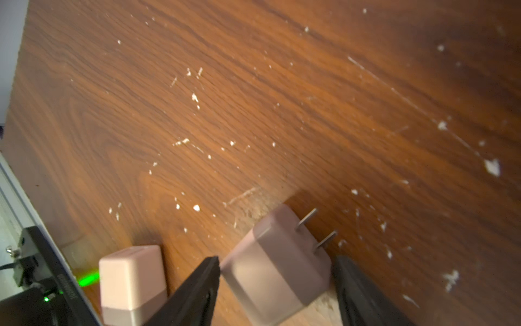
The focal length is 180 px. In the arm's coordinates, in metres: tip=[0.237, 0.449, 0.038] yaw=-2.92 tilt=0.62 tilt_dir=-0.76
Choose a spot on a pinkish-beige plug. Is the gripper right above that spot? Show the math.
Pinkish-beige plug: pixel (279, 268)
Going straight down, the gripper lands at: (275, 269)
Offset right in the image ≈ 0.006 m
Offset up in the image ≈ 0.007 m
Image right, in the arm's axes = (cos(yaw), sin(yaw)) = (cos(-2.92), sin(-2.92)) = (-0.976, -0.220)
Image up, in the arm's axes = (-sin(yaw), cos(yaw)) = (0.220, -0.976)
Move = offset right * image right + offset up * image up = 0.006 * (-0.976, -0.220) + 0.007 * (0.220, -0.976) = (-0.004, -0.008) m
Target = tip + move = (0.237, 0.449) + (-0.004, -0.008) = (0.233, 0.441) m
Distance to move = sqrt((-0.004)^2 + (-0.008)^2) = 0.009 m
Lined up (within 0.02 m)? 0.009 < 0.02, so yes
